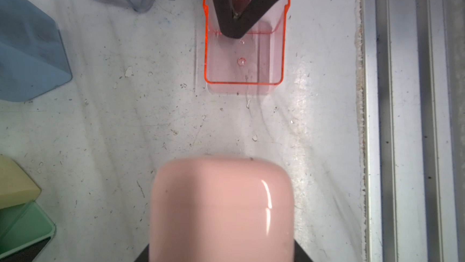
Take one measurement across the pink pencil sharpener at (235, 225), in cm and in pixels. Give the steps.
Actual size ≈ 4.9 cm
Edges: (150, 225), (293, 225)
Apparent size = 293 - 150 = 143 px
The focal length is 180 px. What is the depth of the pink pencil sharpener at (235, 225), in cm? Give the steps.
Depth = focal length * actual size / apparent size = 180 * 4.9 / 143 = 6.2 cm
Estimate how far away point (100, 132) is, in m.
0.14
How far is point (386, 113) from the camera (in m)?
0.14
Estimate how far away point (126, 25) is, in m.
0.15
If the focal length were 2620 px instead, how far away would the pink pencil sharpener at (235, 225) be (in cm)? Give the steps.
Depth = focal length * actual size / apparent size = 2620 * 4.9 / 143 = 89.8 cm
